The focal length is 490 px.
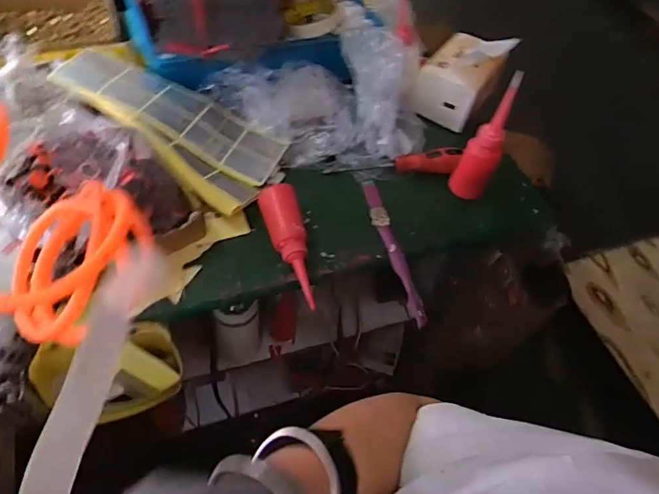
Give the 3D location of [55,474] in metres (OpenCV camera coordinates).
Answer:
(-0.132, 0.110, 0.230)

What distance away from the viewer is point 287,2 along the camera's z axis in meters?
0.802

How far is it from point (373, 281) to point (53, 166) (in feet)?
2.088

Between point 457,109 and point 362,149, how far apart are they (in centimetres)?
15.6

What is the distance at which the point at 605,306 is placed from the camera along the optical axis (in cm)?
152.3

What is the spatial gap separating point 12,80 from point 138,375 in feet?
1.461

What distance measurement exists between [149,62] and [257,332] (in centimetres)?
48.7

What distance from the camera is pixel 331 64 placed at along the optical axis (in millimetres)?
755

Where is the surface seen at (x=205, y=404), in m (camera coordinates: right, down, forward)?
(-0.288, 0.365, 1.123)

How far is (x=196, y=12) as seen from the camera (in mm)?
583

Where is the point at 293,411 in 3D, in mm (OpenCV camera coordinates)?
(-87, 397, 1184)

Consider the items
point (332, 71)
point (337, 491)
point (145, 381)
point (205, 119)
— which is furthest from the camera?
point (332, 71)

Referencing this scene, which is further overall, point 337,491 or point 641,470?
point 337,491

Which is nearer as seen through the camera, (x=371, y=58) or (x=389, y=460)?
(x=389, y=460)

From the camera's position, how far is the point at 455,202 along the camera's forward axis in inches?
28.89

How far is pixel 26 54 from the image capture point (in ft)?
2.158

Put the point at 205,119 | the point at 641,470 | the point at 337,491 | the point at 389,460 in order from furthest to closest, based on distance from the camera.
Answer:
the point at 205,119, the point at 389,460, the point at 337,491, the point at 641,470

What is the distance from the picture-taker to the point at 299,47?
738mm

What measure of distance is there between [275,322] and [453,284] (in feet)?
1.098

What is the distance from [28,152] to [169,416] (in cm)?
77.0

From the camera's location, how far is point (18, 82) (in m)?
0.661

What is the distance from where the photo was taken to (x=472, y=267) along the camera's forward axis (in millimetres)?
834

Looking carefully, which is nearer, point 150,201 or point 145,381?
point 150,201
